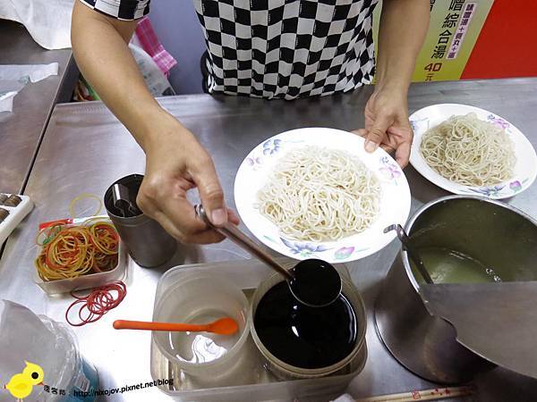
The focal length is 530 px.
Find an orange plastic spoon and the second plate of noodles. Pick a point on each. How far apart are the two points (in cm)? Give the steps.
Orange plastic spoon: at (181, 327), depth ≈ 64.4 cm
Second plate of noodles: at (472, 151), depth ≈ 87.2 cm
Gap across the image ≈ 49.9 cm
Depth gap = 87.2 − 64.4 = 22.8 cm
Total distance = √(gap across the image² + depth gap²) = √(49.9² + 22.8²) = 54.9 cm
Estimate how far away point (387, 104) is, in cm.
84.4
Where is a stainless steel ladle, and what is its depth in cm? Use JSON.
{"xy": [293, 276], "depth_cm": 63.2}
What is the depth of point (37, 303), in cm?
73.9
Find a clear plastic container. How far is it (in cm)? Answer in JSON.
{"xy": [299, 371], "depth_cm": 59.5}
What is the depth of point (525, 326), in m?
0.55
